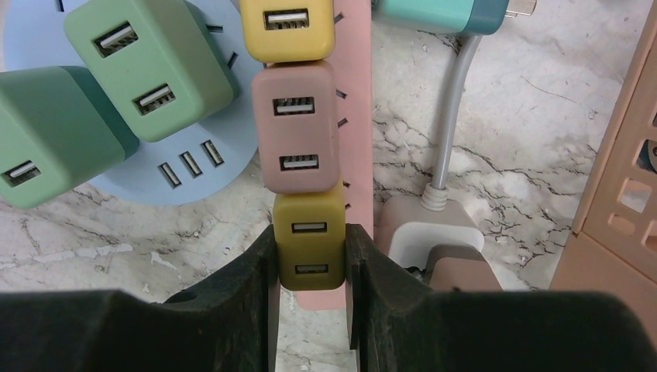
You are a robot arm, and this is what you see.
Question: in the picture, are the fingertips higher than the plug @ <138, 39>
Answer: No.

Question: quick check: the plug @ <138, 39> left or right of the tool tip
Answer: The plug @ <138, 39>? left.

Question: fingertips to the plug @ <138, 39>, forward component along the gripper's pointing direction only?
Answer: Roughly 0.5 inches.

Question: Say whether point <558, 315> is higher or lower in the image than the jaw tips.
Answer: In the image, point <558, 315> appears lower than the jaw tips.

